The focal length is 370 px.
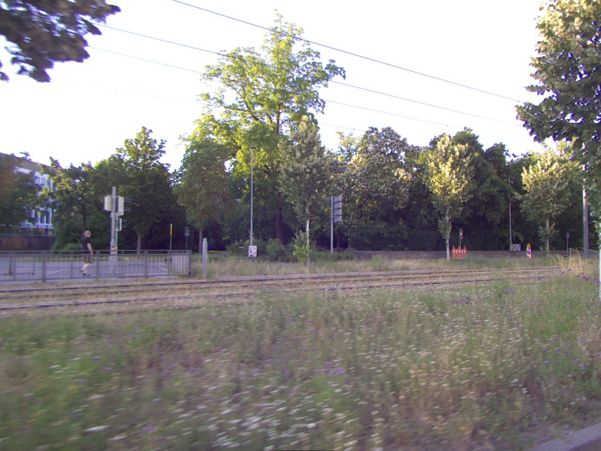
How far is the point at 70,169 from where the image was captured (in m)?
33.1

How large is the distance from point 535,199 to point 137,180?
3373 cm

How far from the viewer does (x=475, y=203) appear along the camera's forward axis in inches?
1771

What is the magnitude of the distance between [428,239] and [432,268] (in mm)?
21967

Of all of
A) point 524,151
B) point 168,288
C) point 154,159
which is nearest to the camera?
point 168,288

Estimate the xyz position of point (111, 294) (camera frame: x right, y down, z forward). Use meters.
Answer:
(-4.75, 1.66, 9.29)

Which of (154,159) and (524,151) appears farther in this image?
(524,151)

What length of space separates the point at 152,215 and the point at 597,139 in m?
35.7

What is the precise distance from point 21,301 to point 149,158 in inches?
1205

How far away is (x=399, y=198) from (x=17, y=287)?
31.2 m

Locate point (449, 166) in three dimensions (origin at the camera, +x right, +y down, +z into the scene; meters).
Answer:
(9.00, -3.45, 22.44)

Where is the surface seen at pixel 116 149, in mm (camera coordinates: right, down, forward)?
(-16899, -6679, 34027)

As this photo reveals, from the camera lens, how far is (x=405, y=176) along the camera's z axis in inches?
1279

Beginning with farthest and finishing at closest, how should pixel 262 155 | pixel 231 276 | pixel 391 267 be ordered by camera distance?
1. pixel 262 155
2. pixel 391 267
3. pixel 231 276

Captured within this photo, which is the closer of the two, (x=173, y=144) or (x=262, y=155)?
(x=262, y=155)

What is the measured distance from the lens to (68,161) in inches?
1377

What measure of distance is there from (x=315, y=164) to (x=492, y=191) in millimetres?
26951

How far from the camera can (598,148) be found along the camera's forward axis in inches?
296

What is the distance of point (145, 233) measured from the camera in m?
41.7

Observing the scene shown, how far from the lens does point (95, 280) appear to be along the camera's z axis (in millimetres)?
11593

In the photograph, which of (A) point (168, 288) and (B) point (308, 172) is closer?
(A) point (168, 288)

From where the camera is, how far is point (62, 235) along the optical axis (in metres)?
37.8

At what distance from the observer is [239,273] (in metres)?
14.0
